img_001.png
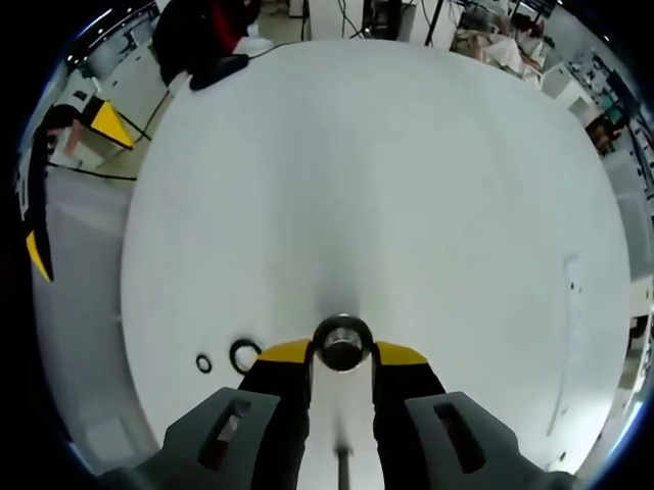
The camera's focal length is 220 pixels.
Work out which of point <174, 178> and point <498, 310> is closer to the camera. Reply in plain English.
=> That's point <498, 310>.
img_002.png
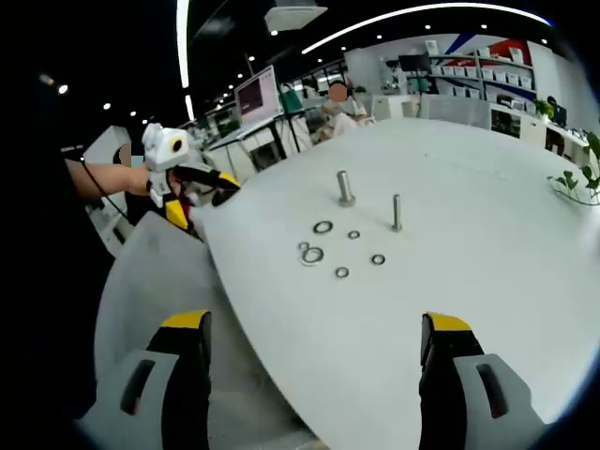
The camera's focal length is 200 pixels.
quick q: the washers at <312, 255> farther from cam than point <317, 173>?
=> no
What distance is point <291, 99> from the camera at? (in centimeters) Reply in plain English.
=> Estimated at 164.8 centimeters.
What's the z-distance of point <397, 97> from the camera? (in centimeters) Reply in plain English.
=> Around 256.0 centimeters.
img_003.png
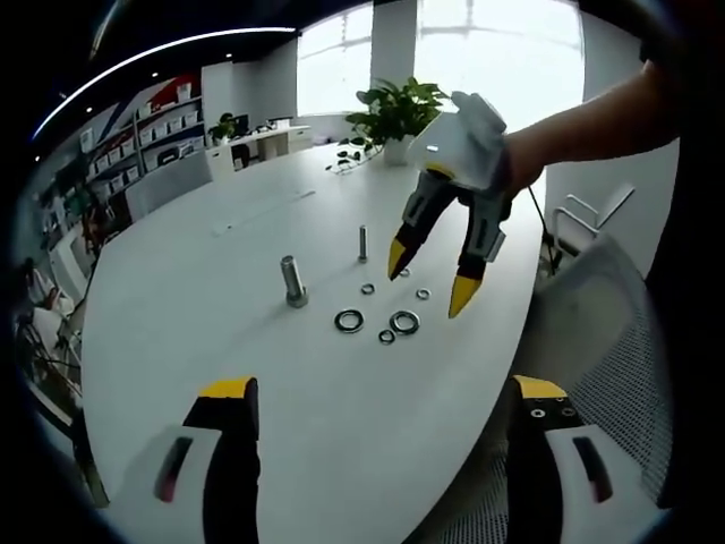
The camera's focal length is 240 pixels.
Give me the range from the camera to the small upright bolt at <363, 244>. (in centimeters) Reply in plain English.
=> Roughly 35.4 centimeters.
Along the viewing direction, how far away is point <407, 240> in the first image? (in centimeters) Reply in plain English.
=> 17.0 centimeters, roughly.
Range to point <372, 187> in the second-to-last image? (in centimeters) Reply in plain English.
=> Somewhere near 39.8 centimeters.
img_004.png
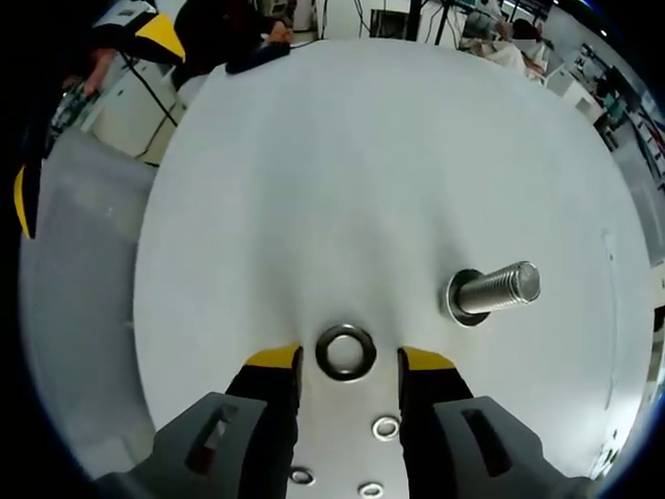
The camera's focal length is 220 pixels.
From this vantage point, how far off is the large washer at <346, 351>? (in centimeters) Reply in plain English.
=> I'd estimate 11.8 centimeters.
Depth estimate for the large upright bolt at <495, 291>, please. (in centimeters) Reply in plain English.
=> The camera is 7.6 centimeters from the large upright bolt at <495, 291>.
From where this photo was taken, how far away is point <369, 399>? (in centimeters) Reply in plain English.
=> Approximately 10.8 centimeters.
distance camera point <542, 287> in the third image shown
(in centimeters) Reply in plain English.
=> Its depth is about 31.9 centimeters.
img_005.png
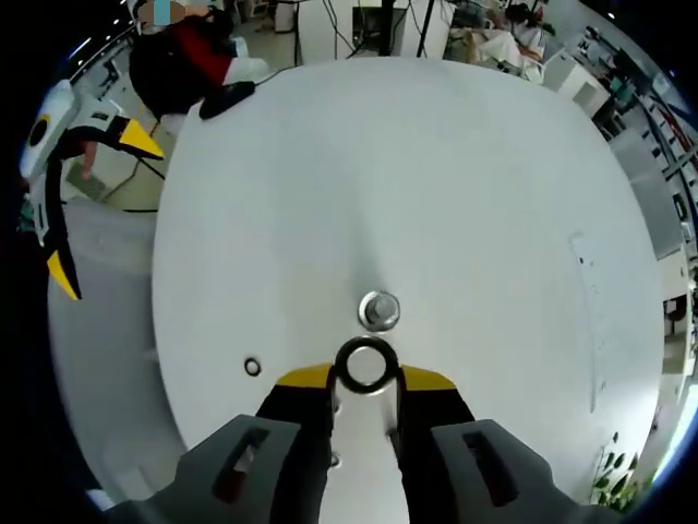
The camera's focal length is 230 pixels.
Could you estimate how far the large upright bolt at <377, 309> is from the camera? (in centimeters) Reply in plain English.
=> Its depth is about 19.2 centimeters.
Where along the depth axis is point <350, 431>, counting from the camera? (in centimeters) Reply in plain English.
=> Approximately 17.7 centimeters.
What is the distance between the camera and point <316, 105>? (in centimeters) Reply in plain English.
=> I'd estimate 27.4 centimeters.
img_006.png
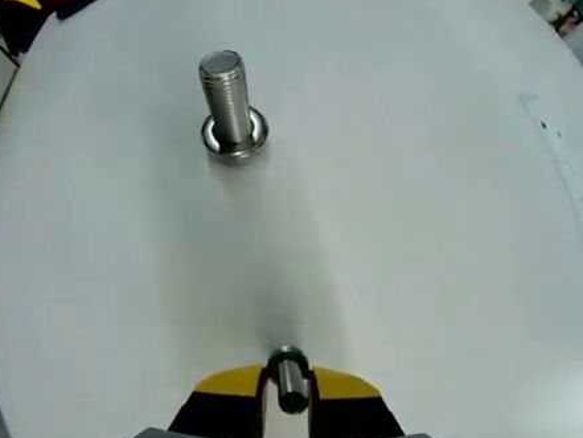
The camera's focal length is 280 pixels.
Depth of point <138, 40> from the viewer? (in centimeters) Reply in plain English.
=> 19.9 centimeters.
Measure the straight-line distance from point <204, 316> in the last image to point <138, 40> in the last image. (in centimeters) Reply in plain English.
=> I get 25.4 centimeters.
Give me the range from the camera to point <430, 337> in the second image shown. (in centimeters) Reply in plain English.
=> 7.0 centimeters, roughly.
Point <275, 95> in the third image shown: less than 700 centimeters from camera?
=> yes
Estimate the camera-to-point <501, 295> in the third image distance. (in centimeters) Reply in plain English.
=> Close to 31.3 centimeters.
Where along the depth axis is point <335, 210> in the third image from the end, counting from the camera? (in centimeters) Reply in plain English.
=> That's 14.4 centimeters.
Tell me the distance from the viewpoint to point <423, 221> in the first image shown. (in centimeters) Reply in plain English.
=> Its depth is about 17.4 centimeters.
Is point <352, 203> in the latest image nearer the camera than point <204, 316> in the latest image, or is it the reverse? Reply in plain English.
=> Point <204, 316> in the latest image.
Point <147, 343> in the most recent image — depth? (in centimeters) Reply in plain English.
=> Roughly 12.6 centimeters.
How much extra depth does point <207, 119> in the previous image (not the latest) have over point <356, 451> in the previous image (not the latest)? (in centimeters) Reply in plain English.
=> Close to 10.7 centimeters.
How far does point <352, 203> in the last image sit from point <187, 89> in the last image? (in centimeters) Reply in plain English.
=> The distance is about 13.8 centimeters.
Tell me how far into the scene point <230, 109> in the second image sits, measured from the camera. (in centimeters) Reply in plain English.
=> Roughly 379.6 centimeters from the viewpoint.
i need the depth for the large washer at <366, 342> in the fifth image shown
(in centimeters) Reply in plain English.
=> About 12.5 centimeters.
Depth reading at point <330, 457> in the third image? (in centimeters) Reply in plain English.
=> The depth is 16.0 centimeters.
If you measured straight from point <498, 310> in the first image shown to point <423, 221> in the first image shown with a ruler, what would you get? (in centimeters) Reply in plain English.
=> Somewhere around 11.3 centimeters.
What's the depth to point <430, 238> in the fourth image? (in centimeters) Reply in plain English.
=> 13.6 centimeters from the camera.
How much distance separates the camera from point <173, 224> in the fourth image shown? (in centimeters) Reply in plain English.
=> It's 14.8 centimeters away.
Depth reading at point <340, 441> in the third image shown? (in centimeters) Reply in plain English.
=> The depth is 17.2 centimeters.
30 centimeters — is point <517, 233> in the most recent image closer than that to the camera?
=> yes
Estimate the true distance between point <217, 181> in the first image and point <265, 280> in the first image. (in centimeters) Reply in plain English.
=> I'd say 11.4 centimeters.
